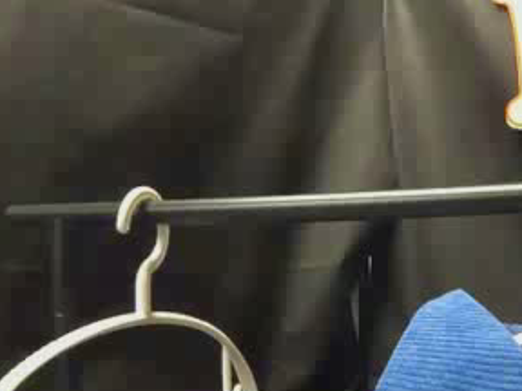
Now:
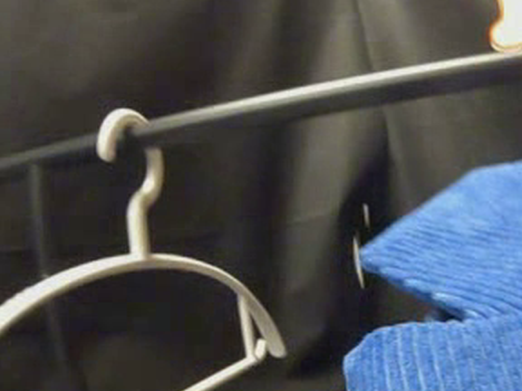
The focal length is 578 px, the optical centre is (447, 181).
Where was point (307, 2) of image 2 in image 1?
[336, 56]
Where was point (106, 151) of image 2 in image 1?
[122, 224]
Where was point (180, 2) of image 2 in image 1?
[213, 49]
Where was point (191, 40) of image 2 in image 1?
[220, 85]
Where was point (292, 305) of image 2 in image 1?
[285, 345]
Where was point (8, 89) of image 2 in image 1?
[40, 121]
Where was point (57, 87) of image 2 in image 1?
[87, 125]
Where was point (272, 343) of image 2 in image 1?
[248, 388]
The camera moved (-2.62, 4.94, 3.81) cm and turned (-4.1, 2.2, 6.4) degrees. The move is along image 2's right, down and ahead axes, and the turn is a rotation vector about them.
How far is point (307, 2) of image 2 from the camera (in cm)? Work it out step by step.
In image 1: (336, 56)
Lens distortion: too large to triangulate
Depth ~ 94.9 cm
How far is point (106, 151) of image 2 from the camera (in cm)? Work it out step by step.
In image 1: (122, 224)
Lens distortion: too large to triangulate
Depth ~ 26.7 cm
